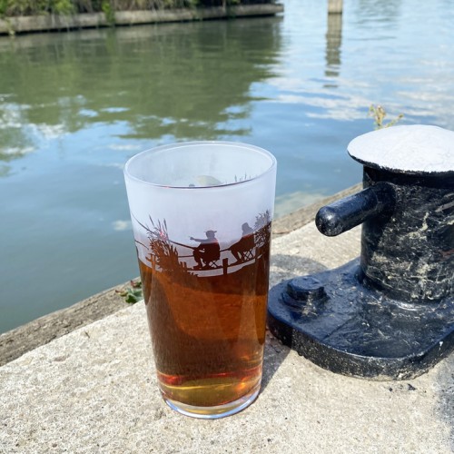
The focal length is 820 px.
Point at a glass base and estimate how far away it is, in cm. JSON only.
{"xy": [215, 409], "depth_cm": 51.1}
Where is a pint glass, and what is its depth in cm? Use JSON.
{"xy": [203, 267], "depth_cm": 46.1}
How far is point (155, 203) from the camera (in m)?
0.450
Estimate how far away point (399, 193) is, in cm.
55.7
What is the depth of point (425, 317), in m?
0.572
